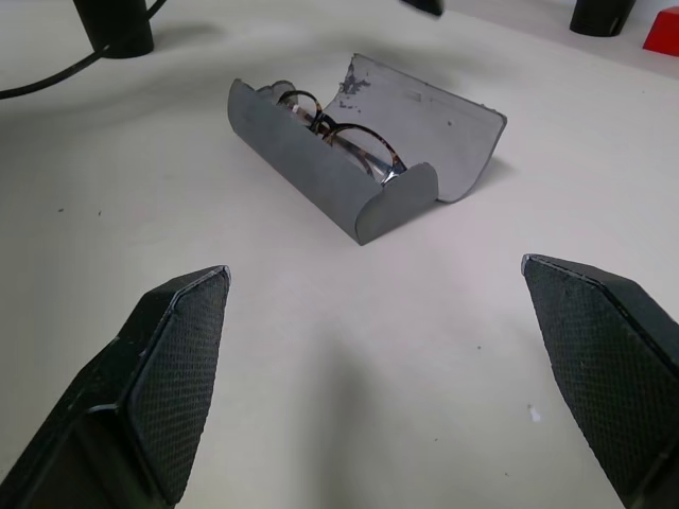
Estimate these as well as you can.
- Given point [476, 460] and point [296, 297], return the one closer to the camera.
- point [476, 460]
- Point [442, 406] and point [185, 395]: which one is nearer to the camera?
- point [185, 395]
- Determine whether point [627, 340] is positioned at a distance of less than 3 cm from the camera.
- no
- please estimate depth for point [631, 320]
- roughly 6.6 cm
- Measure point [296, 297] to point [631, 320], straight line.
- roughly 14.1 cm
- depth from camera for point [593, 281]
- roughly 7.6 cm
- Find the distance between point [476, 460] and point [442, 406].
- roughly 2.1 cm
